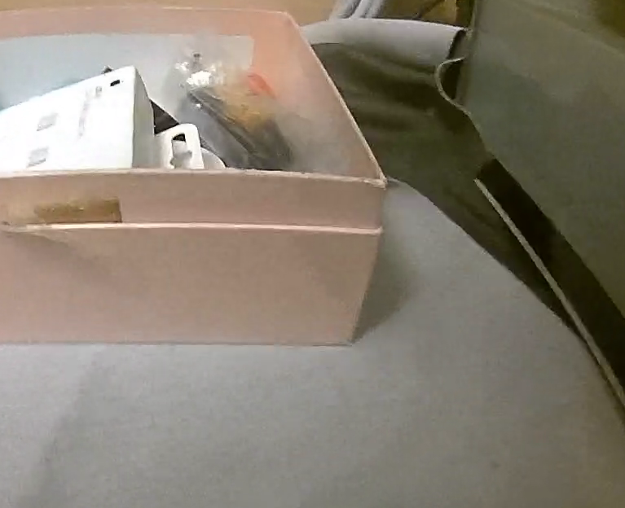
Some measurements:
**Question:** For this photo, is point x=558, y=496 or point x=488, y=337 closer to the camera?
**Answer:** Point x=558, y=496

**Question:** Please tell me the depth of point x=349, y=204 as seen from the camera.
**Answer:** Roughly 0.170 m

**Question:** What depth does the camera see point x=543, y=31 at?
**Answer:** Roughly 0.269 m

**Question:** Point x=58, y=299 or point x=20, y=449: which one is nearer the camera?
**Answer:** Point x=20, y=449

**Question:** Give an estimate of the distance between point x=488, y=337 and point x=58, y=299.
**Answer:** Roughly 0.145 m

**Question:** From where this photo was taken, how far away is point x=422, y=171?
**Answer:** Roughly 0.313 m

